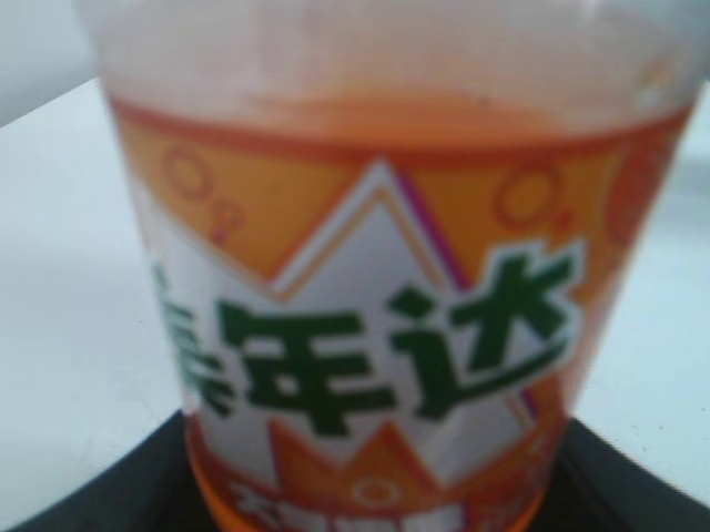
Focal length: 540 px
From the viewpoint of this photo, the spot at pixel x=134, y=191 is 32.7 centimetres away.
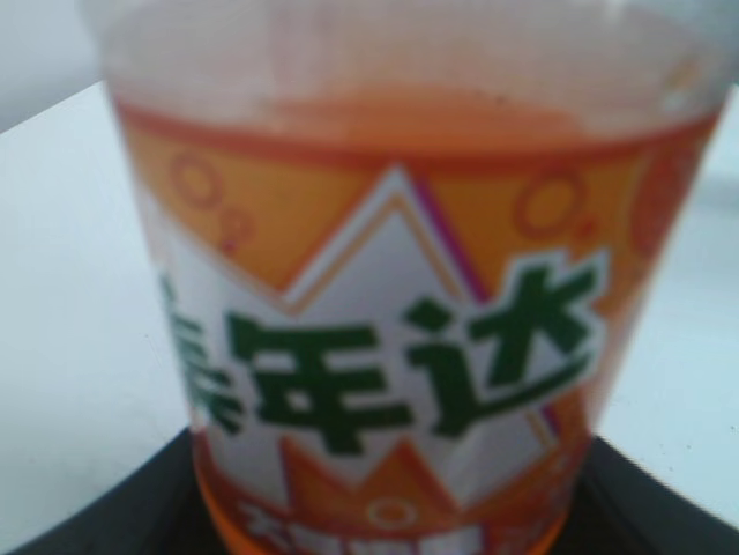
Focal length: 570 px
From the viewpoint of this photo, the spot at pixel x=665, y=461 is 19.9 centimetres away.
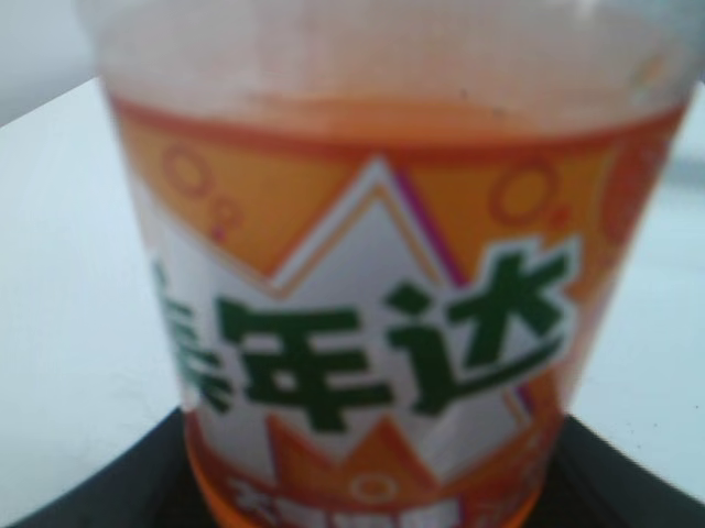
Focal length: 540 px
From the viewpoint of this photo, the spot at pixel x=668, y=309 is 25.6 centimetres away.
